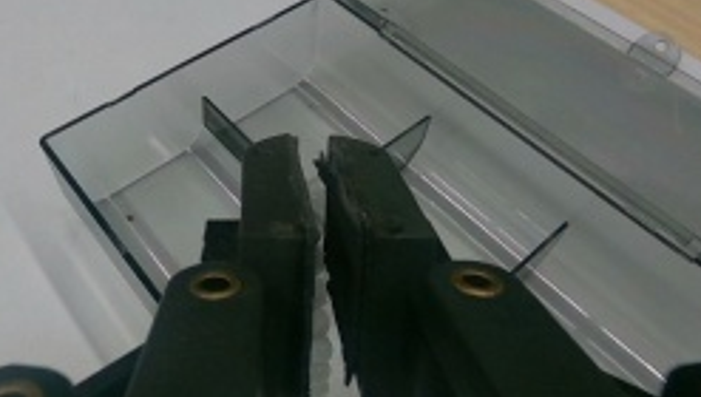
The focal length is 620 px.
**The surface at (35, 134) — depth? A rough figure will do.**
Somewhere near 23cm.

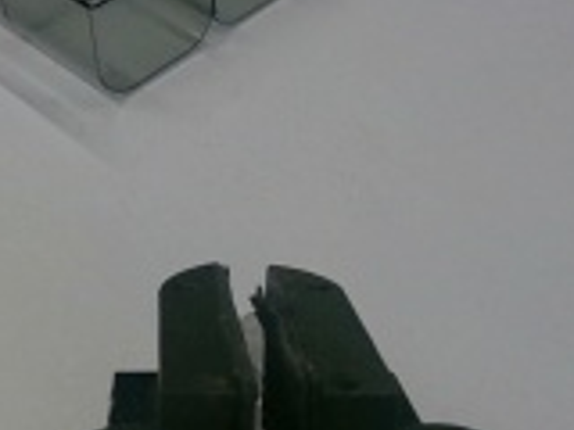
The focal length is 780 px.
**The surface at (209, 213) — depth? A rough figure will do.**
Somewhere near 27cm.

